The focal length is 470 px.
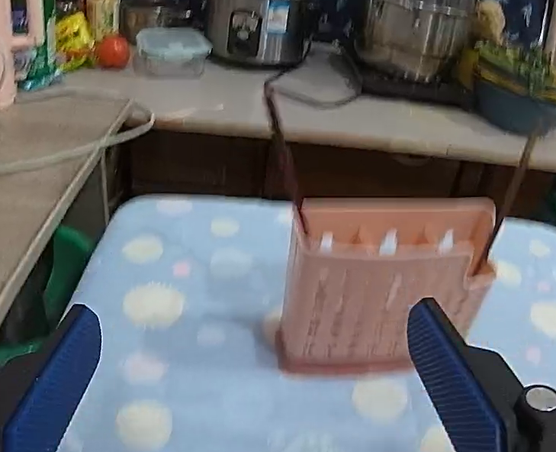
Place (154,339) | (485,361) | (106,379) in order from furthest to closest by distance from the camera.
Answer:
1. (154,339)
2. (106,379)
3. (485,361)

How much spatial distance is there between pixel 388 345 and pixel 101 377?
255mm

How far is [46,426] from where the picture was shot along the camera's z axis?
0.08 meters

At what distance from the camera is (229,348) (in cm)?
42.9

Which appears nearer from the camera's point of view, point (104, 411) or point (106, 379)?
point (104, 411)

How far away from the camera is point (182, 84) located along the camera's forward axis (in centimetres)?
91.2

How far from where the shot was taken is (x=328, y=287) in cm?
35.7

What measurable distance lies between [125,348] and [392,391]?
24.8cm

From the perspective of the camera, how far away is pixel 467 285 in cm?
37.8

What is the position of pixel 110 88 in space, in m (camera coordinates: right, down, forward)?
(-0.327, -0.264, 0.845)

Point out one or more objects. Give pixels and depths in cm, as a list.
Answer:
- rice cooker (258, 18): 94.7 cm
- pink perforated utensil holder (376, 285): 35.9 cm
- steel steamer pot (425, 11): 86.7 cm
- blue dotted tablecloth (189, 446): 33.9 cm

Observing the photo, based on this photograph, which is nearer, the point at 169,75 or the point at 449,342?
the point at 449,342

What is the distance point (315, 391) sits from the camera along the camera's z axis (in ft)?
1.31

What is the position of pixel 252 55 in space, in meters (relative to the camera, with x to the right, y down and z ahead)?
(-0.054, -0.377, 0.992)

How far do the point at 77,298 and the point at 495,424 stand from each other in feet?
1.51

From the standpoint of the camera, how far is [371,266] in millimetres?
347

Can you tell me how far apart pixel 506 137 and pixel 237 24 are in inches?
25.07

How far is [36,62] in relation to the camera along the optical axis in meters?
0.77
